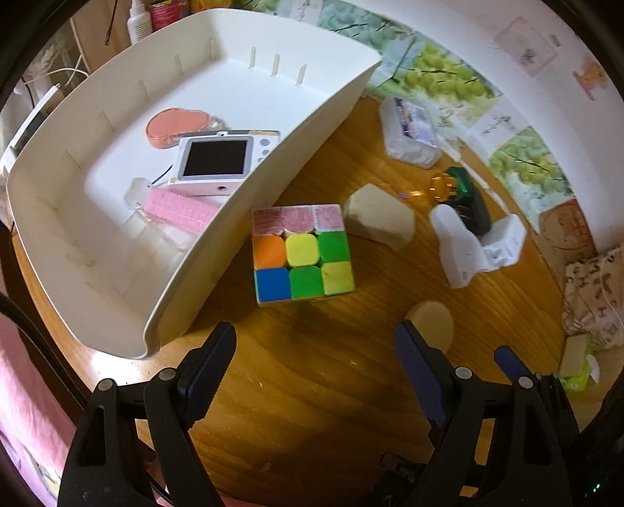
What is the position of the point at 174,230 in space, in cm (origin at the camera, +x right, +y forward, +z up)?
(-11.1, 17.0, 2.5)

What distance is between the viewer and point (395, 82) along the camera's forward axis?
0.286 metres

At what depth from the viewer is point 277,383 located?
16.1cm

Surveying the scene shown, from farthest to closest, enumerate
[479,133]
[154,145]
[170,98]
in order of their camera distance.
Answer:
[479,133] > [170,98] > [154,145]

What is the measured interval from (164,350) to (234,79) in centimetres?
30.2

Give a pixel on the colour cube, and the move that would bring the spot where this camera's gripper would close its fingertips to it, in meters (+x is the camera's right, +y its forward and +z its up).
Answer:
(302, 253), offset (-0.005, 0.001, 0.039)

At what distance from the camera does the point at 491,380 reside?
0.200 metres

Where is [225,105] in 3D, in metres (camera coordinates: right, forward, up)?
(-0.096, 0.210, 0.171)

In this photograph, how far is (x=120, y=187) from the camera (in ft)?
0.545

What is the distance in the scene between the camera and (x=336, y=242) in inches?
5.40

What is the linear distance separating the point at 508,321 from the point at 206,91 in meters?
0.467

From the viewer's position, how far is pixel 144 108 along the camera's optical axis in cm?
19.0

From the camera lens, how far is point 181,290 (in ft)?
0.330

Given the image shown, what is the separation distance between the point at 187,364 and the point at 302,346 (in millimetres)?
108

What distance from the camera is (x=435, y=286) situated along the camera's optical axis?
0.208 m

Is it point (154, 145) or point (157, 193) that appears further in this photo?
point (154, 145)

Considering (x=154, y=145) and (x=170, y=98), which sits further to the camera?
(x=170, y=98)

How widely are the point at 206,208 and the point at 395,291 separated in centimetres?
16.6

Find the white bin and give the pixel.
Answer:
(241, 218)
